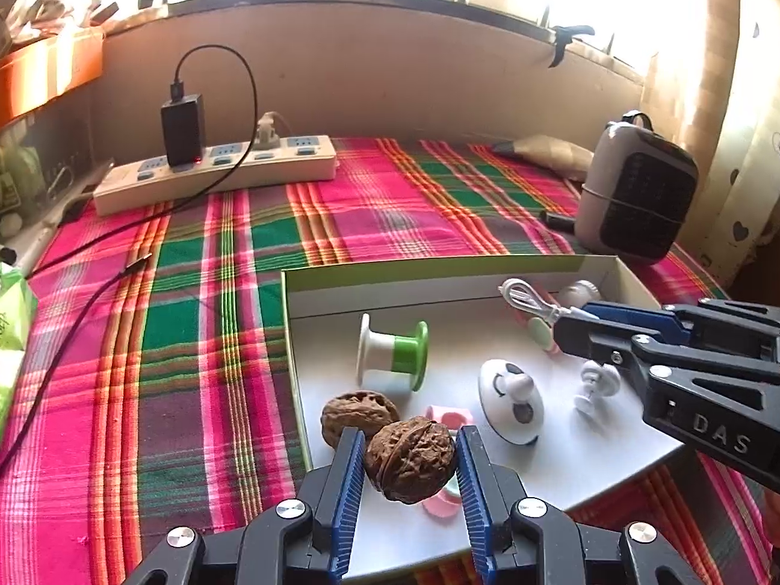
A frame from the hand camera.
- Of the two sideways gaps around the white power strip, is the gap to the left border the larger one?
[A] no
[B] yes
- [A]
- A hand reaching in from which edge of the photo is less likely to knock the white power strip, right or left?
[A] left
[B] right
- [B]
